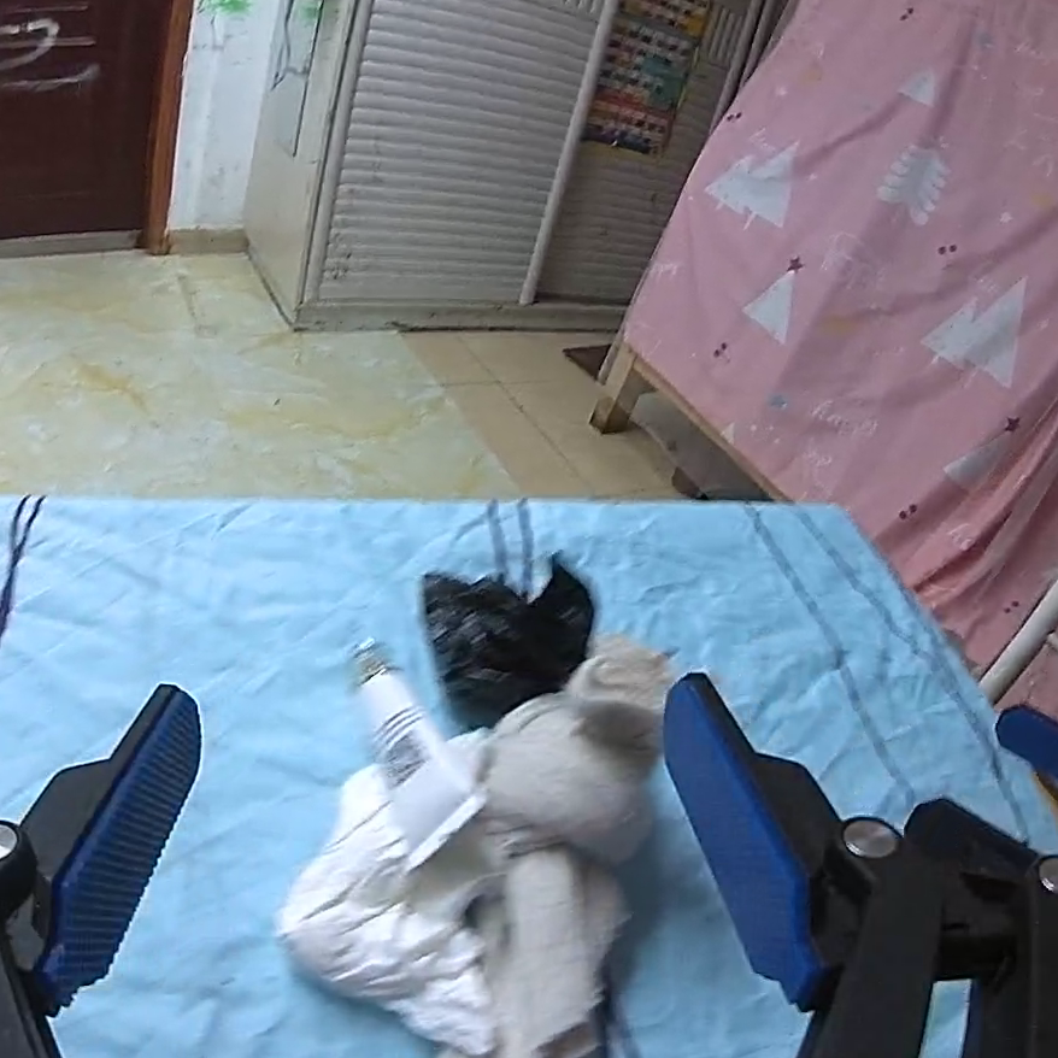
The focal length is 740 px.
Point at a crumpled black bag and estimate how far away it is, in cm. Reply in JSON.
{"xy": [507, 647], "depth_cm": 24.0}
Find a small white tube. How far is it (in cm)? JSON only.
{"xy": [405, 732], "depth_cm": 21.3}
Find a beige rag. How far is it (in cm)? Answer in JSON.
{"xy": [580, 792], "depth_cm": 18.7}
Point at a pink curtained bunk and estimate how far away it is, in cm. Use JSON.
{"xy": [1026, 225], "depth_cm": 99.0}
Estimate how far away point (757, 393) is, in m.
1.50
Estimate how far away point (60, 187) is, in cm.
204.2
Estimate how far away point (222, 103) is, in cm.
207.0
